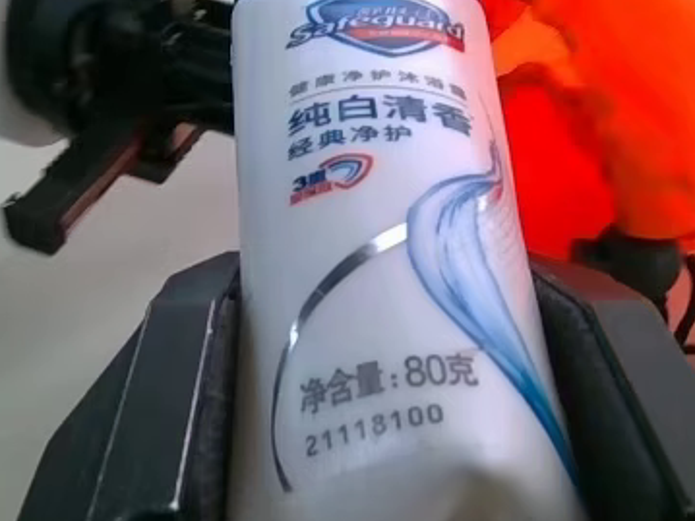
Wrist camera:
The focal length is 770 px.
Determine whether the point at (x=657, y=461) or the point at (x=275, y=14) is closer to the camera.
(1) the point at (x=275, y=14) (2) the point at (x=657, y=461)
-> 2
Does the gap between the lens and the point at (x=285, y=88) exceed 7cm?
(1) No (2) Yes
-> 2
Is the point at (x=72, y=175) nearer to the camera than the point at (x=430, y=82), or the other way round?
(1) the point at (x=72, y=175) (2) the point at (x=430, y=82)
-> 2
How far does the point at (x=248, y=357) lie from the point of view of this shot?
(1) 7.4cm (2) 1.7cm (3) 3.5cm (4) 0.8cm
-> 1
Could you estimate how far the point at (x=415, y=266) is from the camera?
(1) 3.8cm (2) 13.2cm (3) 7.0cm (4) 2.0cm
-> 3
Please compute the straight-line distance between the point at (x=248, y=357) and the point at (x=72, y=175).
(1) 10.6cm (2) 16.4cm
-> 1
